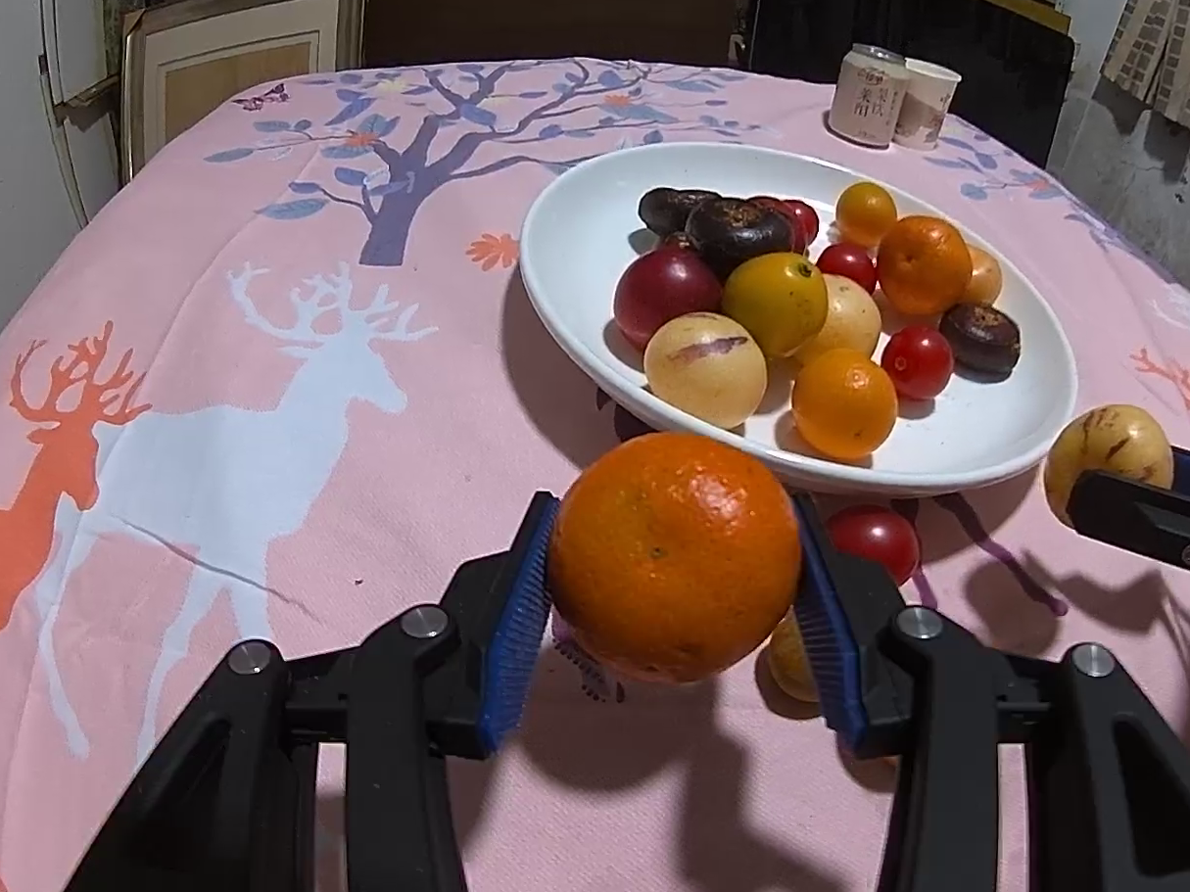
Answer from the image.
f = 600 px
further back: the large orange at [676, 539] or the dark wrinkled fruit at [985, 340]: The dark wrinkled fruit
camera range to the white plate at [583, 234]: 276 mm
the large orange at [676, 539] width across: 43 mm
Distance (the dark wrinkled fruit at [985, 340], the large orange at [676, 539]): 213 mm
